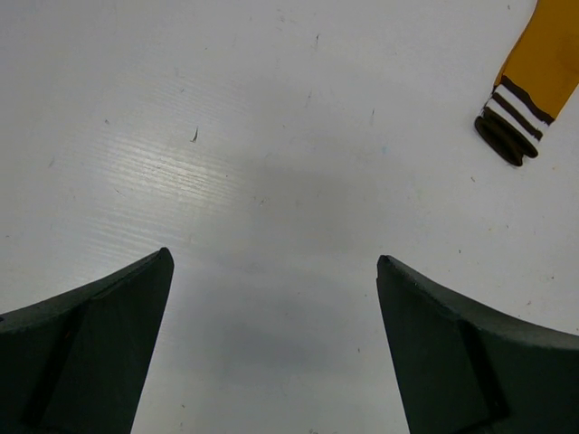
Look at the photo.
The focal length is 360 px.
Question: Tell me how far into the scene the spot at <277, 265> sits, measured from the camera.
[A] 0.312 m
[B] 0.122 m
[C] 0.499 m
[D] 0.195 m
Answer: [A]

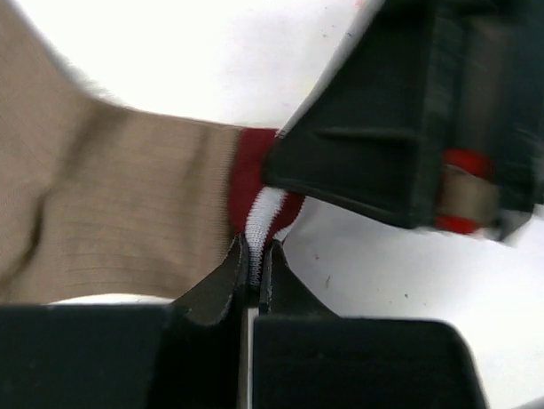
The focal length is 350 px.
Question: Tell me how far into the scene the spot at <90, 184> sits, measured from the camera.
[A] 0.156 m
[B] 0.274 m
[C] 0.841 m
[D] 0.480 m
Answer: [A]

